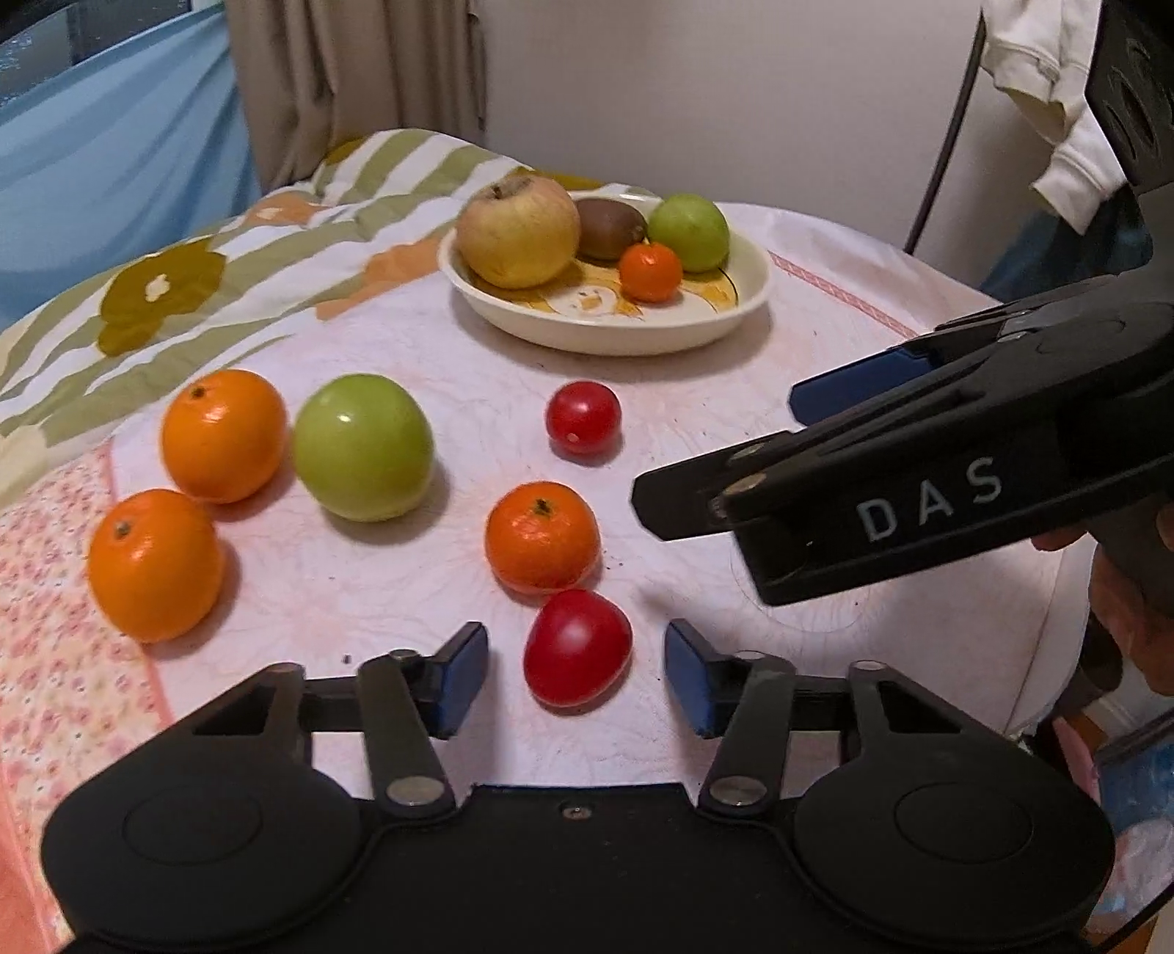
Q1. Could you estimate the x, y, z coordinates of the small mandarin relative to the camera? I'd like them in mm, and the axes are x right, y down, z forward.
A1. -11, 9, 168

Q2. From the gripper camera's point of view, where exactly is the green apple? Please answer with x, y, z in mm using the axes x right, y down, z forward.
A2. -71, -18, 172

